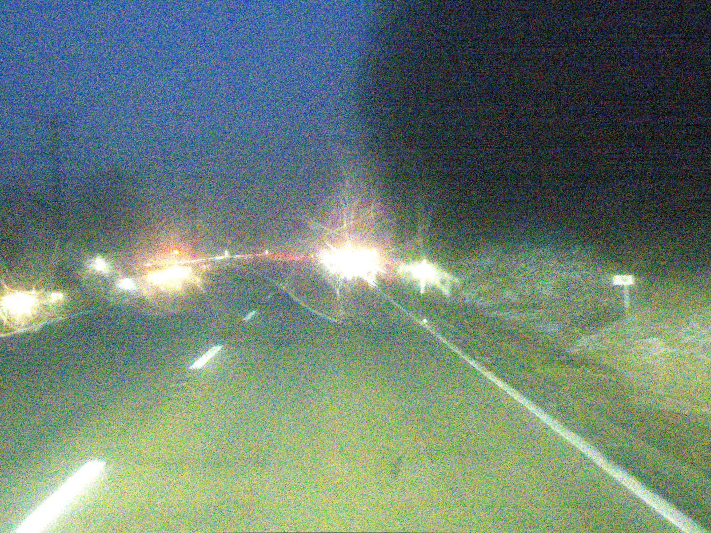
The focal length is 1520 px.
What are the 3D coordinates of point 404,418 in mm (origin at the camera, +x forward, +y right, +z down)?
(12854, 413, 1271)

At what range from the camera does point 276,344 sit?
22.1 meters

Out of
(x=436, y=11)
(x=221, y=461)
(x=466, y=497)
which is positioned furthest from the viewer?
(x=436, y=11)

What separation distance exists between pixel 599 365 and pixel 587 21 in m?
15.9

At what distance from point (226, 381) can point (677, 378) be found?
5.27 meters

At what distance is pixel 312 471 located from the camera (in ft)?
33.2

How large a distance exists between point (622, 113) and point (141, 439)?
23675mm

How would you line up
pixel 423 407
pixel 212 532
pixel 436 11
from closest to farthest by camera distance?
pixel 212 532, pixel 423 407, pixel 436 11

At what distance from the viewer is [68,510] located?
8.57 meters

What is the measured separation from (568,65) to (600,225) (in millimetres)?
4643

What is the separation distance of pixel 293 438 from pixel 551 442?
1990 millimetres

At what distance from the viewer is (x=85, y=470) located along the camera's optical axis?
31.7ft

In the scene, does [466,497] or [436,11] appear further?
[436,11]

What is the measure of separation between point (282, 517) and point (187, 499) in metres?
0.89

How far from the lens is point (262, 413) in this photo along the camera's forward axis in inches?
530

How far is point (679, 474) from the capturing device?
9.91 meters

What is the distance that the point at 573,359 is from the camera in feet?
58.5

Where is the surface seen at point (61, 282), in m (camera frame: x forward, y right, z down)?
(48.55, -9.39, 0.51)

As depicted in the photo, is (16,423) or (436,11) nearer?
(16,423)

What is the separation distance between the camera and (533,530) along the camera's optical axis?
26.6 feet

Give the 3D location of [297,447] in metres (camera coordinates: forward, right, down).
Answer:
(11.38, -0.43, 1.35)

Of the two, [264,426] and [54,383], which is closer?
[264,426]

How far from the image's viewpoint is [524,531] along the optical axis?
26.5ft
